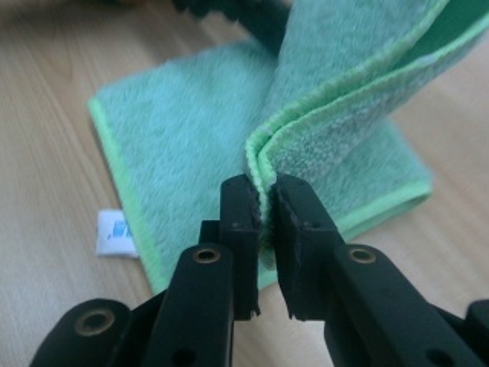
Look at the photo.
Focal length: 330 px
**From the camera, how far is the white care label (cm)? Format: JSON**
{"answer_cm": 15.2}

**How much is the width of the white care label (cm)? Format: JSON**
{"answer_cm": 1.5}

**Give me the depth of the towel. (Unit: cm) Format: JSON**
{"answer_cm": 17.3}

